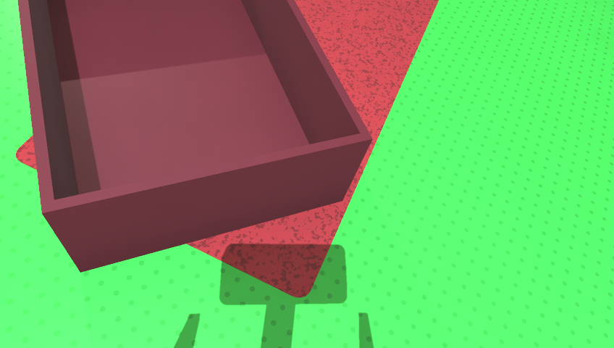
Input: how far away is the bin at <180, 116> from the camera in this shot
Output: 33.8 centimetres
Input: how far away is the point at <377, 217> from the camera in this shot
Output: 32.4 centimetres
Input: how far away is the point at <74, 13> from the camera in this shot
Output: 37.7 centimetres
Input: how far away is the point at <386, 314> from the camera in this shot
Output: 28.5 centimetres
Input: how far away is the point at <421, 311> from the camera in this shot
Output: 29.0 centimetres
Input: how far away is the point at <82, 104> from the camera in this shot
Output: 32.8 centimetres
